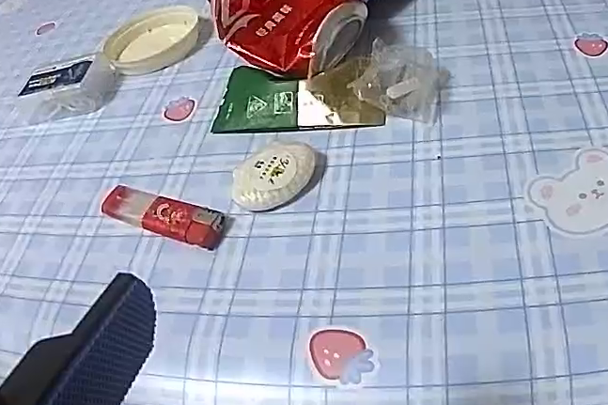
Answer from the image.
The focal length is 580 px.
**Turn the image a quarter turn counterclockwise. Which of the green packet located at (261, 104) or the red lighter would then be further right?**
the red lighter

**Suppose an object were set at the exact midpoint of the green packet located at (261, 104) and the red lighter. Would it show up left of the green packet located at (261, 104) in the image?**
yes

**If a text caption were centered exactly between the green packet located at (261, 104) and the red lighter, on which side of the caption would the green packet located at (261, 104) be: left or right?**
right

